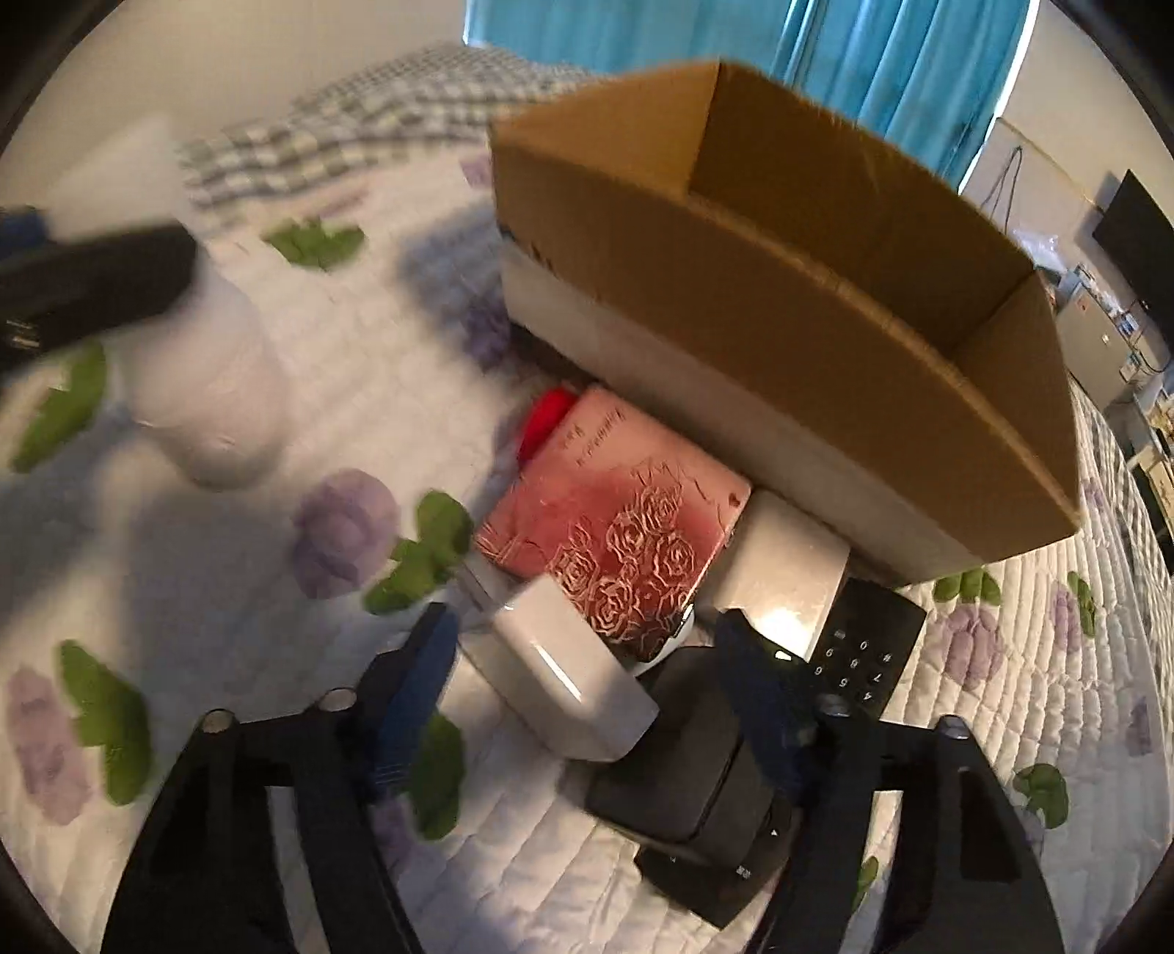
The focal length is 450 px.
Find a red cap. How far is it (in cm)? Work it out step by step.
Position in the image: (547, 419)
Opposite edges: (516, 451), (567, 386)
Size in pixels = sqrt((567 - 516)^2 + (451 - 386)^2) = 83 px
Actual size ≈ 3.0 cm
Depth = focal length * actual size / size in pixels = 450 * 3.0 / 83 = 16.3 cm
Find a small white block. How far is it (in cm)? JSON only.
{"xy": [569, 679], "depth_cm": 10.2}
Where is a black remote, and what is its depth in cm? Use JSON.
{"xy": [863, 646], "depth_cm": 14.4}
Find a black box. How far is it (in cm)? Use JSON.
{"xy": [690, 778], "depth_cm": 9.8}
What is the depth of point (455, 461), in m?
0.165
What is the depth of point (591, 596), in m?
0.127
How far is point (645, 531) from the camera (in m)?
0.134
